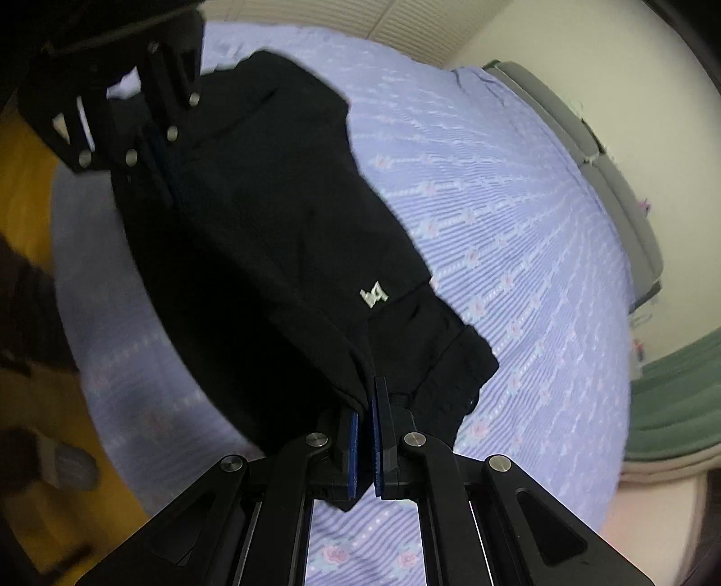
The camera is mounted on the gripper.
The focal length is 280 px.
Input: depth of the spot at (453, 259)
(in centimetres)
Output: about 29.2 cm
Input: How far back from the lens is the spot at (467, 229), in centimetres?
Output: about 32.6 cm
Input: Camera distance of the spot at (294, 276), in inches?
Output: about 7.0 in
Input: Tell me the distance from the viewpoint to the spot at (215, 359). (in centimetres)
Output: about 15.3 cm
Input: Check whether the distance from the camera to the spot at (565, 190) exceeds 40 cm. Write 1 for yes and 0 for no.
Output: 1
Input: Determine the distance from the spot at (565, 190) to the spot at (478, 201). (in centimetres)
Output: about 90.3 cm
